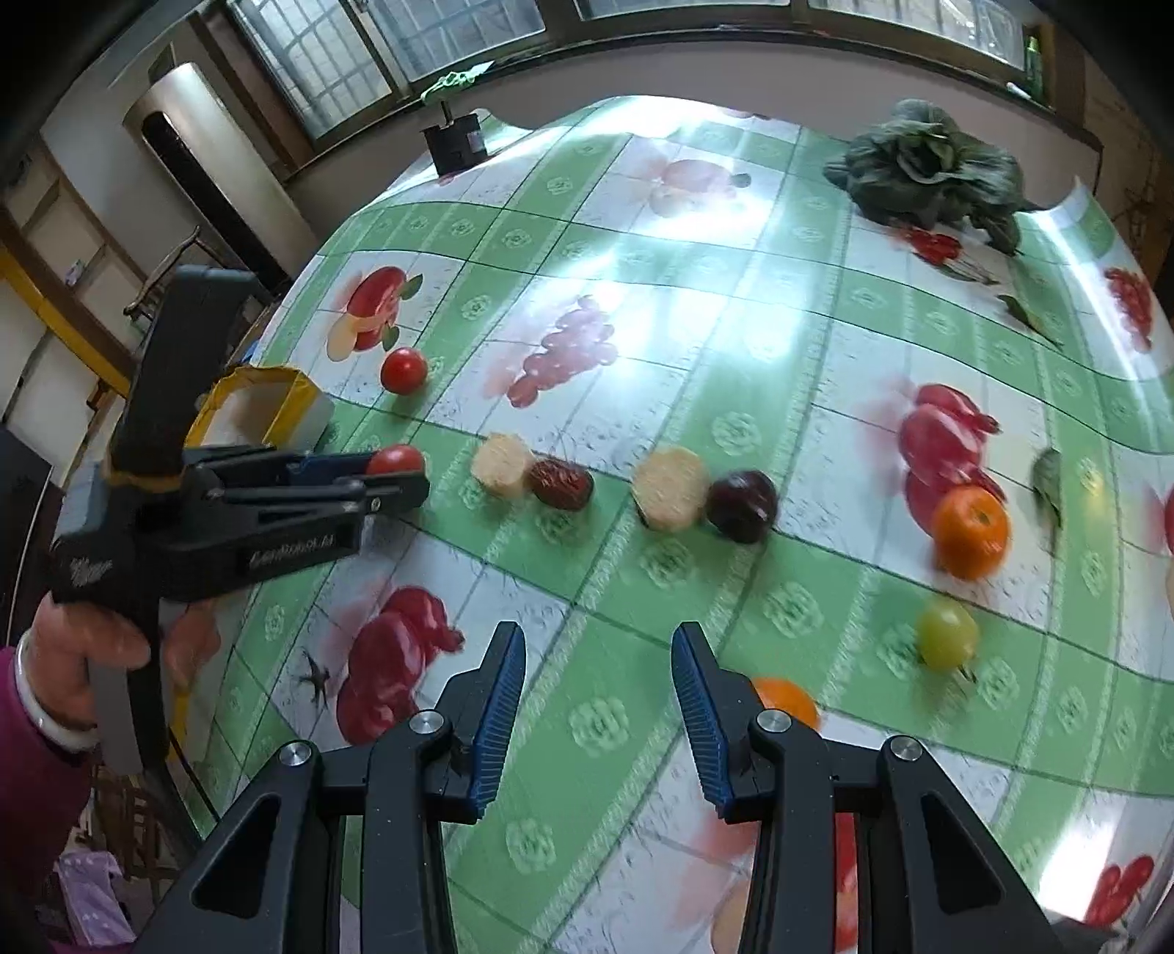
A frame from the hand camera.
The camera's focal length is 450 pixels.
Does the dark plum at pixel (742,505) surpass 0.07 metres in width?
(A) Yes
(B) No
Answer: B
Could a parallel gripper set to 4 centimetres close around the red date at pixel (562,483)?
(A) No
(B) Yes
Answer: B
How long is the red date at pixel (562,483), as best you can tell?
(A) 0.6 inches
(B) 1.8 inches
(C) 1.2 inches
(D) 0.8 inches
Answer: C
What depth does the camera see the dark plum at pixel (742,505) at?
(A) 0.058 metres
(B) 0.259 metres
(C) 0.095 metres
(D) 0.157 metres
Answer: D
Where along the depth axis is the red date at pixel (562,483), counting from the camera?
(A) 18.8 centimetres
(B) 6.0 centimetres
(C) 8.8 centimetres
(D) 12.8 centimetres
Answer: A
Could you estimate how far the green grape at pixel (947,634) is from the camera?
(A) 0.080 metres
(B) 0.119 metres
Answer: B
